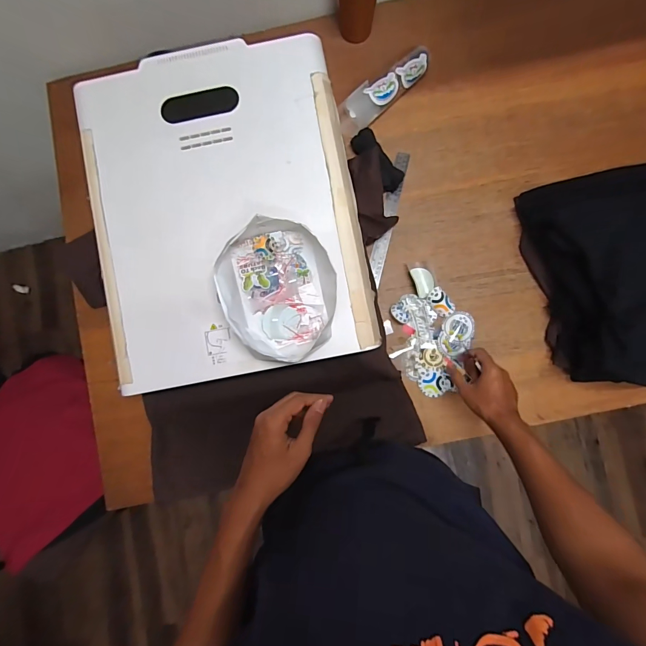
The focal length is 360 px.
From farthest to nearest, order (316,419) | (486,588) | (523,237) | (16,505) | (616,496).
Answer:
(616,496) > (16,505) > (523,237) > (316,419) > (486,588)

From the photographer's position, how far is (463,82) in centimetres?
72.5

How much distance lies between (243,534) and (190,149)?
0.54m

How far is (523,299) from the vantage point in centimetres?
68.3

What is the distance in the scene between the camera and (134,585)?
4.561 feet

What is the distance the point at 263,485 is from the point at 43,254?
1674mm

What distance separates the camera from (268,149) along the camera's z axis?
0.56 m

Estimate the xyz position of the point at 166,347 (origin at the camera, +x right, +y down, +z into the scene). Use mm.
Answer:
(-248, 39, 569)

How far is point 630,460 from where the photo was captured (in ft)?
4.55

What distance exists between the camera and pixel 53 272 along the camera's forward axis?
1554mm

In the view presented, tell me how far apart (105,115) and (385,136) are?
49.1 cm

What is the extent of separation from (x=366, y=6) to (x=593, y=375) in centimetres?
78.8

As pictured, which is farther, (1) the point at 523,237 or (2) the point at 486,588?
(1) the point at 523,237

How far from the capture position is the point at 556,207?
62.5cm

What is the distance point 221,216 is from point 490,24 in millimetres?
655

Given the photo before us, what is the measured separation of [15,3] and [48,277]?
0.95m

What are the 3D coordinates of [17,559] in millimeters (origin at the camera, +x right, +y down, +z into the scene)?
(-724, 561, 850)

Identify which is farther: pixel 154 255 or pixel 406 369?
pixel 406 369

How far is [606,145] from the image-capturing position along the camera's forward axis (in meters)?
0.69

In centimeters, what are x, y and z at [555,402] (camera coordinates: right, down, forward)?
(43.8, 15.0, 67.5)

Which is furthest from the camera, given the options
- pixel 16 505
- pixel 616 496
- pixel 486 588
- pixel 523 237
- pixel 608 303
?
pixel 616 496

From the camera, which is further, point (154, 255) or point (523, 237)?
point (523, 237)

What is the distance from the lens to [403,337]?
27.17 inches
